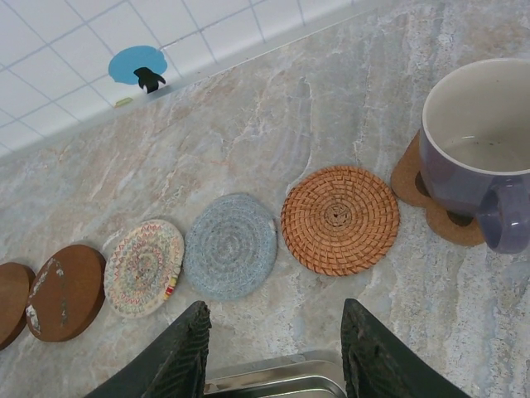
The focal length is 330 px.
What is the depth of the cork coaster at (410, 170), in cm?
28.6
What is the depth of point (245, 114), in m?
0.399
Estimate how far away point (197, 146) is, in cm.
40.4
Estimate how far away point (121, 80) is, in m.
0.494
